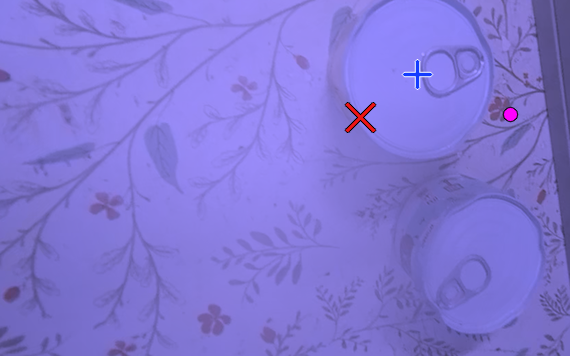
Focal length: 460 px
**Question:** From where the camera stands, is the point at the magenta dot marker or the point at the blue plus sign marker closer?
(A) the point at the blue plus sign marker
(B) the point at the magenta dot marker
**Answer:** (A) the point at the blue plus sign marker

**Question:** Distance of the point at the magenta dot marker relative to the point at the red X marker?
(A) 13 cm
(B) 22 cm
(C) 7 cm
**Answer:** (A) 13 cm

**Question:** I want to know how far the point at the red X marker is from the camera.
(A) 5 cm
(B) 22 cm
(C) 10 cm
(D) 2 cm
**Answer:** (B) 22 cm

